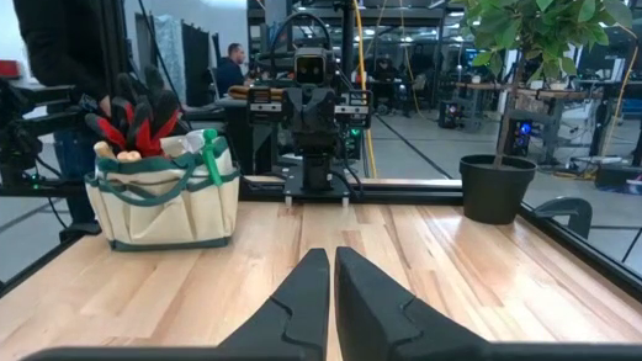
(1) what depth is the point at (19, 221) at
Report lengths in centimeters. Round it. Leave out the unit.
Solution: 271
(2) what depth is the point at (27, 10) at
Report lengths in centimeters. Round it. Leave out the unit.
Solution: 71
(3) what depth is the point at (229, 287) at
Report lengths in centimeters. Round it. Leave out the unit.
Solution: 46
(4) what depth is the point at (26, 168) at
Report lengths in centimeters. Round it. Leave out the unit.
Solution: 75
